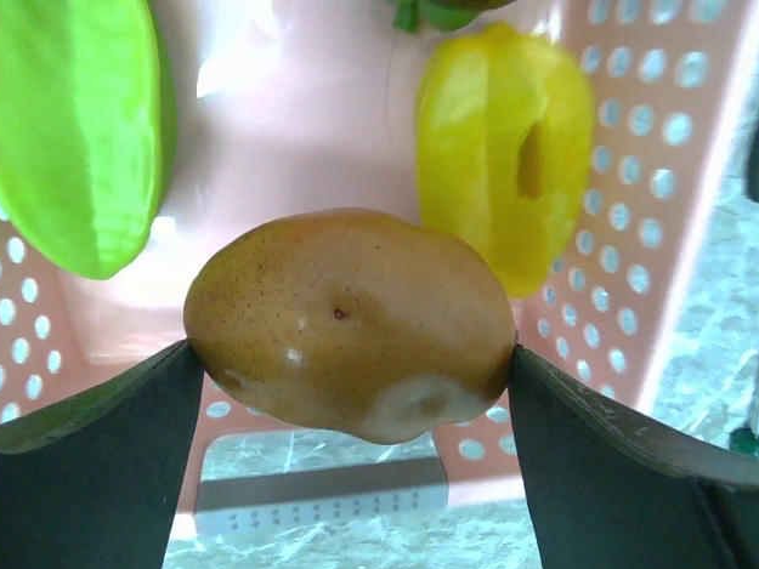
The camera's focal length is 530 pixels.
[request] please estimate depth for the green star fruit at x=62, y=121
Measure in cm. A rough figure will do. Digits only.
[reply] 14
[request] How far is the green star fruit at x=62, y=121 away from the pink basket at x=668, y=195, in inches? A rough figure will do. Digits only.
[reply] 7
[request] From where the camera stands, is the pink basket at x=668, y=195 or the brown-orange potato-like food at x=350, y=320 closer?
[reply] brown-orange potato-like food
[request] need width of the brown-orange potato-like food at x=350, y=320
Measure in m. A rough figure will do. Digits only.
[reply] 0.05
